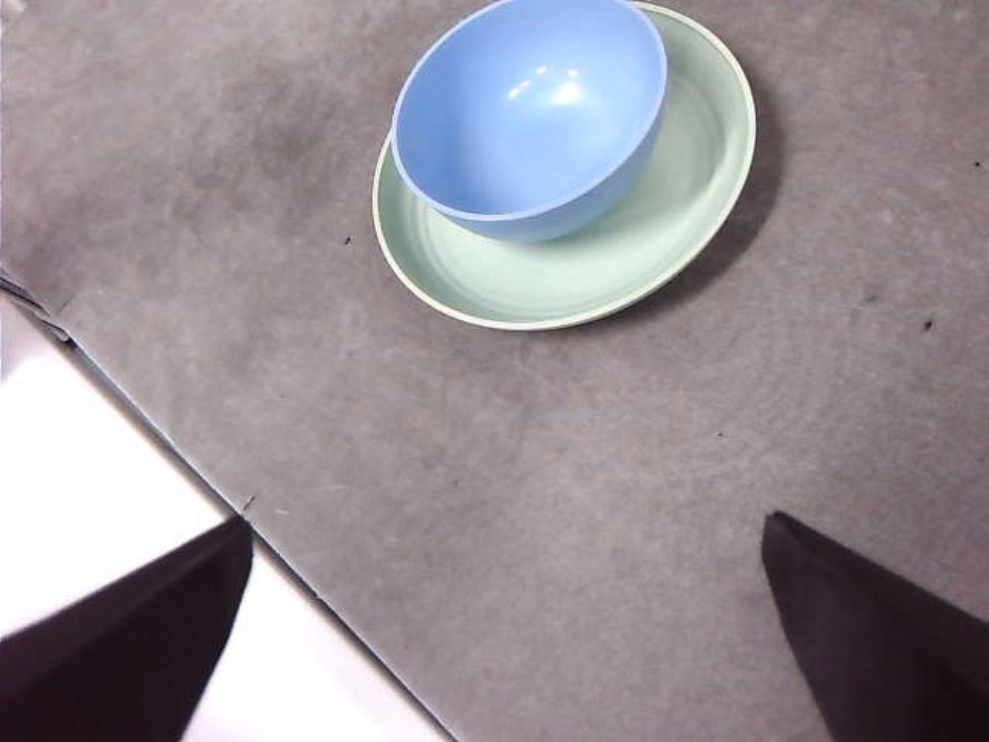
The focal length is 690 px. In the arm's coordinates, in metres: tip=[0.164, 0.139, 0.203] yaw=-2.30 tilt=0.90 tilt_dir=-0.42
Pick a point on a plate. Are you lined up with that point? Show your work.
Plate: at (620, 263)
Where the gripper would land if lowered vertically: (667, 642)
Error right in the image: about -0.004 m
Error up in the image: about 0.172 m
Image right, in the arm's axes = (cos(yaw), sin(yaw)) = (cos(-2.30), sin(-2.30)) = (-0.666, -0.746)
Image up, in the arm's axes = (-sin(yaw), cos(yaw)) = (0.746, -0.666)
Move = error right * image right + error up * image up = -0.004 * (-0.666, -0.746) + 0.172 * (0.746, -0.666) = (0.131, -0.112) m
Goal = tip + move = (0.164, 0.139) + (0.131, -0.112) = (0.295, 0.027) m
Distance to move = sqrt(0.131^2 + (-0.112)^2) = 0.172 m
Lined up (within 0.02 m)? 0.172 >= 0.02, so no
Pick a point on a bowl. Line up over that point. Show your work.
Bowl: at (530, 118)
Where the gripper would land if lowered vertically: (667, 642)
Error right in the image: about -0.044 m
Error up in the image: about 0.267 m
Image right, in the arm's axes = (cos(yaw), sin(yaw)) = (cos(-2.30), sin(-2.30)) = (-0.666, -0.746)
Image up, in the arm's axes = (-sin(yaw), cos(yaw)) = (0.746, -0.666)
Move = error right * image right + error up * image up = -0.044 * (-0.666, -0.746) + 0.267 * (0.746, -0.666) = (0.228, -0.145) m
Goal = tip + move = (0.164, 0.139) + (0.228, -0.145) = (0.392, -0.006) m
Distance to move = sqrt(0.228^2 + (-0.145)^2) = 0.270 m
Lined up to begin with (within 0.02 m)? 0.270 >= 0.02, so no
